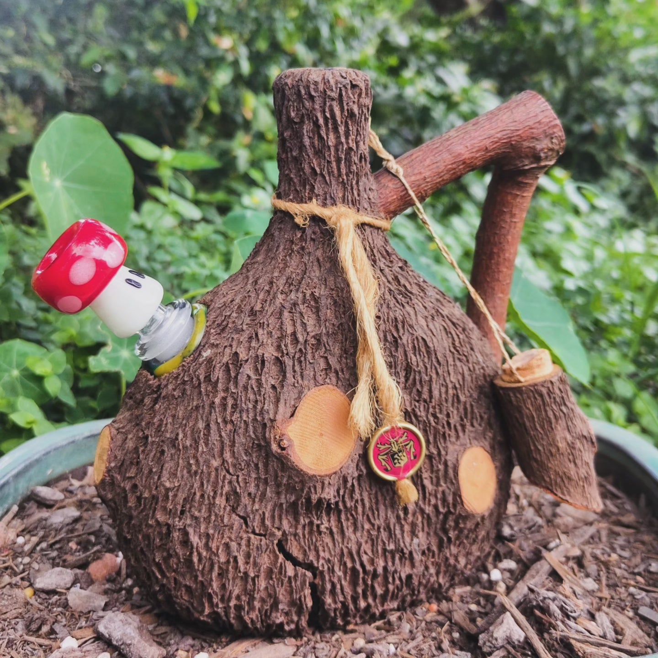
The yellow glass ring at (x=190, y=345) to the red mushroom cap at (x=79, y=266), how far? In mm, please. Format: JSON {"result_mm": 60}
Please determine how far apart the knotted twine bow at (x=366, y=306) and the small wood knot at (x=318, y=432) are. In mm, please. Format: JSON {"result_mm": 54}
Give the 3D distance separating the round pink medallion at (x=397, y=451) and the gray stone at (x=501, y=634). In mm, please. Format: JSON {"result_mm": 88}
